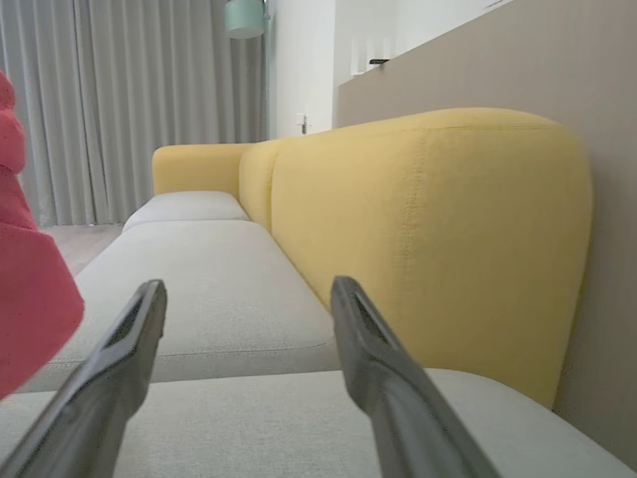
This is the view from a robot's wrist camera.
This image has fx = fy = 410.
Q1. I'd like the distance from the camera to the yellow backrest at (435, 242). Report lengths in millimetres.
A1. About 586 millimetres.

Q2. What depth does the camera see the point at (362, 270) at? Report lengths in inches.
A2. Its depth is about 26.5 inches.

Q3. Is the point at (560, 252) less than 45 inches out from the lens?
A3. Yes

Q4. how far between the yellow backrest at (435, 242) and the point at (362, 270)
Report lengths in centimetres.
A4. Close to 13.1 centimetres.

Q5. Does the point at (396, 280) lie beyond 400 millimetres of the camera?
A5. Yes

